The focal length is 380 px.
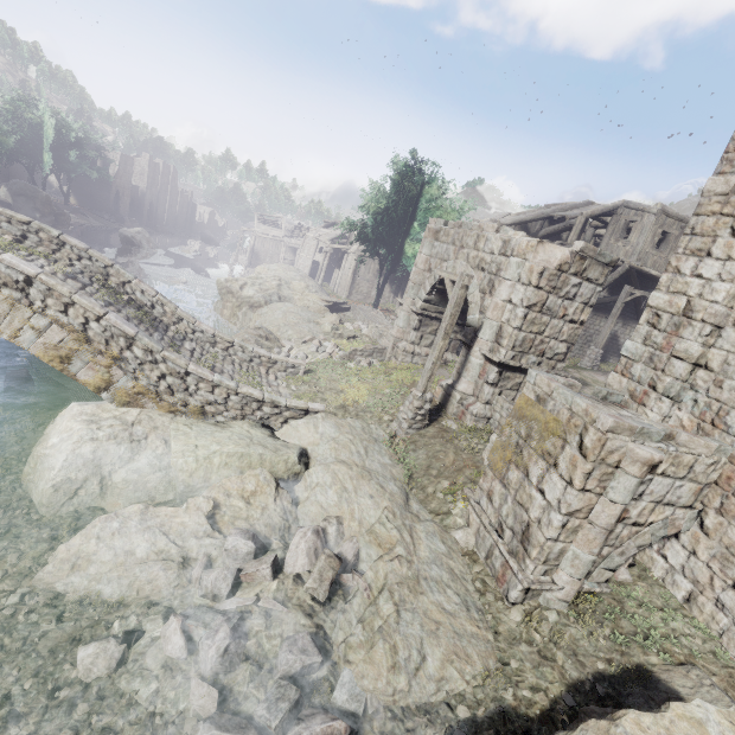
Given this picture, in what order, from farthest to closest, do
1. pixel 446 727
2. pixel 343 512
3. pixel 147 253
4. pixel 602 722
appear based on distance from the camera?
1. pixel 147 253
2. pixel 343 512
3. pixel 446 727
4. pixel 602 722

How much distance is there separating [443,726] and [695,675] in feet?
11.9

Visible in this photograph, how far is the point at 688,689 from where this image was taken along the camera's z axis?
504cm

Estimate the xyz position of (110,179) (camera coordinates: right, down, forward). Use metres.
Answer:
(-39.56, -28.96, 59.22)

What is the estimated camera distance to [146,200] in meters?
73.4

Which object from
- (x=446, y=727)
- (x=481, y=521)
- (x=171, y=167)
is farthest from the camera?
(x=171, y=167)

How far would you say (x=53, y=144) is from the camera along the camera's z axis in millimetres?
46871

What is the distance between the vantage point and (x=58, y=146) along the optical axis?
47274mm

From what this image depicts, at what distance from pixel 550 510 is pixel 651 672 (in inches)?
99.9

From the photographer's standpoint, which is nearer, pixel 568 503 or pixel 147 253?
pixel 568 503

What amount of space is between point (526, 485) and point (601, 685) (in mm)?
2872

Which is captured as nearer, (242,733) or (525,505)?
(242,733)

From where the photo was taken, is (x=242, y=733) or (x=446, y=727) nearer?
(x=242, y=733)

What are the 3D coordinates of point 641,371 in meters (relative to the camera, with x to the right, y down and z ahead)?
(5.49, 0.09, 7.54)

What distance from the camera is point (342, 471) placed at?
9146mm

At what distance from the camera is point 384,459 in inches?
402

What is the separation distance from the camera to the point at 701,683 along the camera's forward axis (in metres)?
5.09

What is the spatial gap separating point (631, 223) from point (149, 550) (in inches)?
1114

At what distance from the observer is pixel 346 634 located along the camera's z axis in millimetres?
5861

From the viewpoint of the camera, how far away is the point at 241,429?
10.3m

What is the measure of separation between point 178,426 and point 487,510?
25.6 ft

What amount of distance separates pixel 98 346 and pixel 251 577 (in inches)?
267

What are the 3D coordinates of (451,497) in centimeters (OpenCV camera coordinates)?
(194, 300, 872)
